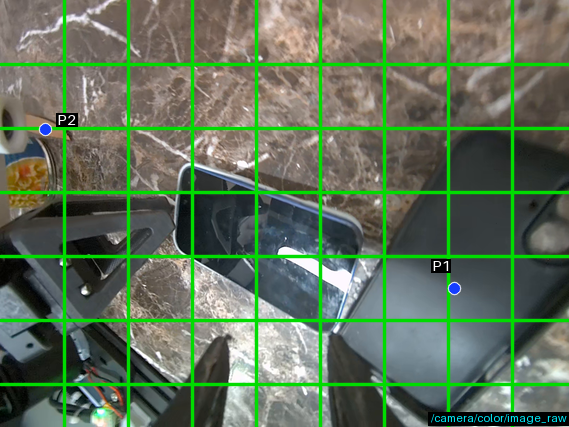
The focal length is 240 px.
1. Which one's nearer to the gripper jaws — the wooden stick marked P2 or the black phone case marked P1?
black phone case
